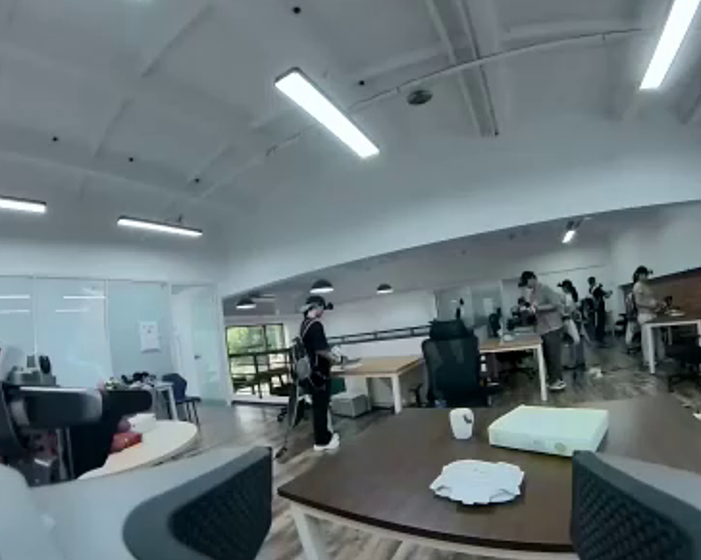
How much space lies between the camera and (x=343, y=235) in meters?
4.629

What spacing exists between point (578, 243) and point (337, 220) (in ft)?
14.950

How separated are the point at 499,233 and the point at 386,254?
1621 millimetres

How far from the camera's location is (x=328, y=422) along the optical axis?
3.007 m

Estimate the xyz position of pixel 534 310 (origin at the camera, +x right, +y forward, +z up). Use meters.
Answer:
(2.413, 3.343, -0.371)

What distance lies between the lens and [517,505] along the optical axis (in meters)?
0.459

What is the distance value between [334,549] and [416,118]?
429.5 cm

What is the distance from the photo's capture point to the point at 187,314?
20.230 feet

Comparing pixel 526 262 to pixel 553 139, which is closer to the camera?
pixel 553 139

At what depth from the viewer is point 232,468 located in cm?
6.8

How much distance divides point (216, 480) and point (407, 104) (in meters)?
3.841

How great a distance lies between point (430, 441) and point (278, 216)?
5.185 metres

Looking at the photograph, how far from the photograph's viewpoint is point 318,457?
2.731 metres

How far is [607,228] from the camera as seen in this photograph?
4394 millimetres

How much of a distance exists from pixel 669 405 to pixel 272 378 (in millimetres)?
5950

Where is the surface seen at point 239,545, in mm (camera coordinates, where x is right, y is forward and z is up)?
(-34, 60, -68)

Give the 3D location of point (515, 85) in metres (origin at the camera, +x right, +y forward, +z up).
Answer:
(1.665, 2.591, 2.197)

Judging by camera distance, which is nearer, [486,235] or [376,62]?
[376,62]

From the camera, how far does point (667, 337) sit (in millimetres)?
2660

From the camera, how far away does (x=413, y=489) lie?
64.0cm

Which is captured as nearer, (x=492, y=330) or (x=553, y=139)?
(x=553, y=139)

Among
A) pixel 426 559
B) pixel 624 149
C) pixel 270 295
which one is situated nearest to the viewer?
pixel 426 559

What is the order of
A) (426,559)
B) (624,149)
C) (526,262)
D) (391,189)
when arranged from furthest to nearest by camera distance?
(526,262)
(391,189)
(624,149)
(426,559)
